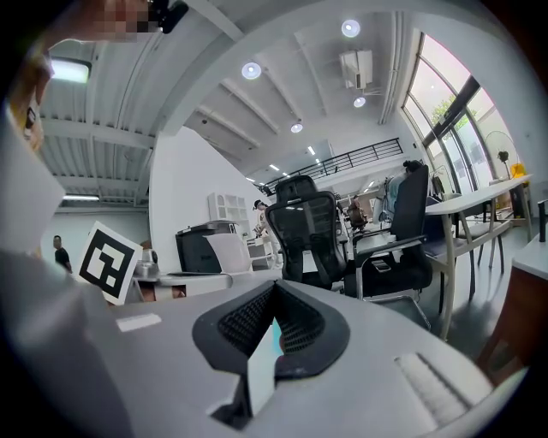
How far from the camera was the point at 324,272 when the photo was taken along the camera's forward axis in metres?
0.792

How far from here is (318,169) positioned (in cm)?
553.1

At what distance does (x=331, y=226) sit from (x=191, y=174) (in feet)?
9.170

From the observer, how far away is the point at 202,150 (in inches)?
108.32

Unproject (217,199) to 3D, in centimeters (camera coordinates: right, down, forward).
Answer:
(-127.6, -36.5, 266.5)

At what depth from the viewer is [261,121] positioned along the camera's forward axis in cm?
526.9

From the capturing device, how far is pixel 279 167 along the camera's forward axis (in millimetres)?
6333

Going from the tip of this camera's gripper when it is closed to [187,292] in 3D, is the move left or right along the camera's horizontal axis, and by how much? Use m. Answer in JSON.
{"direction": "left", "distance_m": 0.102}

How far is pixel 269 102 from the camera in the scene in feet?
13.582

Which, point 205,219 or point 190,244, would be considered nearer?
point 190,244

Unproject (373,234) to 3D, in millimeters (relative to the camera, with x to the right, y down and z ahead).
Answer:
(767, 145, 873)

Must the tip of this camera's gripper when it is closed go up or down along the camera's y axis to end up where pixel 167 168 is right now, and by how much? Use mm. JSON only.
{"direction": "up", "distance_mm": 635}

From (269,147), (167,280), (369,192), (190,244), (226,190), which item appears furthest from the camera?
(269,147)

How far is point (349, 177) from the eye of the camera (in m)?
4.530

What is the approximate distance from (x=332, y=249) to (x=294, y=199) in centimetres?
44.1

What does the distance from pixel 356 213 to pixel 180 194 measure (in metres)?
4.696

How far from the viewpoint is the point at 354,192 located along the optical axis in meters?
5.465

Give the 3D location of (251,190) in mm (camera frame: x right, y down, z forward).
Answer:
(-833, -868, 4192)

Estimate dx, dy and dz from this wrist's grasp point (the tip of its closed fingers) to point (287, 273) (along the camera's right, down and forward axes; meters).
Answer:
(0.090, 0.382, 0.829)

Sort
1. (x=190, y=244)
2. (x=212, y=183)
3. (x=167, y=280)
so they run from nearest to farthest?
(x=167, y=280), (x=190, y=244), (x=212, y=183)

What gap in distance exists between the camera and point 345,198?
536.3 cm

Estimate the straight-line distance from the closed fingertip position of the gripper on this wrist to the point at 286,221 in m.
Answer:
0.807

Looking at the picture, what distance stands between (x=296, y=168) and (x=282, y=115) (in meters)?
2.551

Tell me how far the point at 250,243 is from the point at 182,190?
1.729 metres

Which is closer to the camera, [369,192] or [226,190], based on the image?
[226,190]

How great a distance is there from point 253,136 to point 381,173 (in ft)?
19.674
